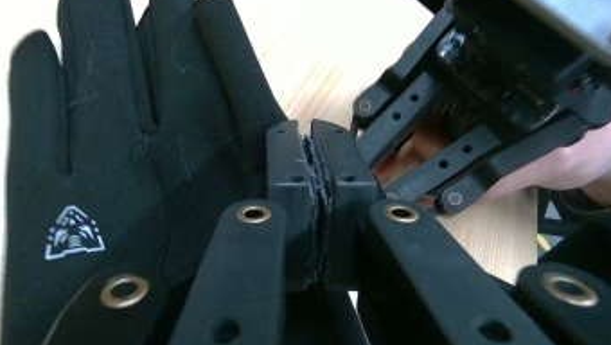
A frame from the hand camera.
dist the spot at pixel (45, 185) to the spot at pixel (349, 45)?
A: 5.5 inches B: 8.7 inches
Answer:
B: 8.7 inches
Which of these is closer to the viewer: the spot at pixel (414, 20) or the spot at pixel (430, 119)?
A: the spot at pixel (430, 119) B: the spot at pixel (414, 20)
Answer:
A: the spot at pixel (430, 119)
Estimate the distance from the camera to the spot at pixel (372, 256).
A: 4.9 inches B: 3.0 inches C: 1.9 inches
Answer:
B: 3.0 inches
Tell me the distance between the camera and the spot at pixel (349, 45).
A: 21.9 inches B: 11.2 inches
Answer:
B: 11.2 inches
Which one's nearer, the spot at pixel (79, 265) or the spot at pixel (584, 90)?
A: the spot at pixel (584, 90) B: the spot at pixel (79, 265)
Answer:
B: the spot at pixel (79, 265)
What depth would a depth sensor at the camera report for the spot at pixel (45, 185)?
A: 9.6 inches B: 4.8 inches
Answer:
B: 4.8 inches
